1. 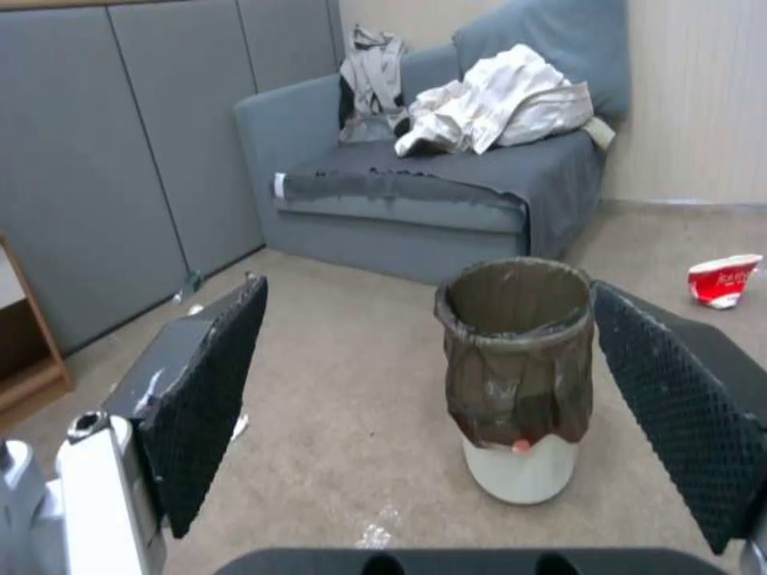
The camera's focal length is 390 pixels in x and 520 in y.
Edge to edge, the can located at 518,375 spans 220 mm.
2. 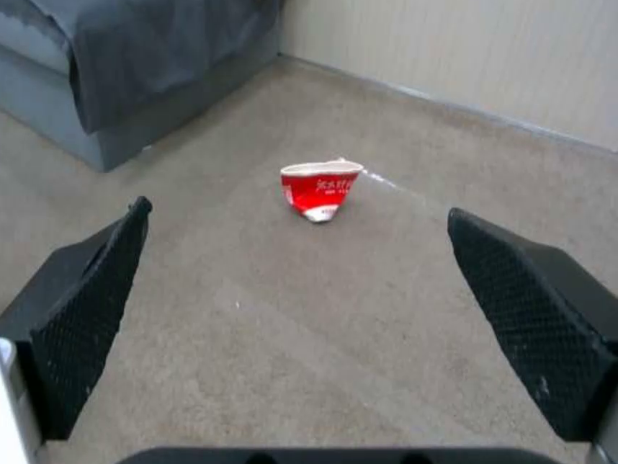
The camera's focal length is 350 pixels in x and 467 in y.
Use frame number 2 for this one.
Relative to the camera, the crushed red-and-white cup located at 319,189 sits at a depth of 680 mm.
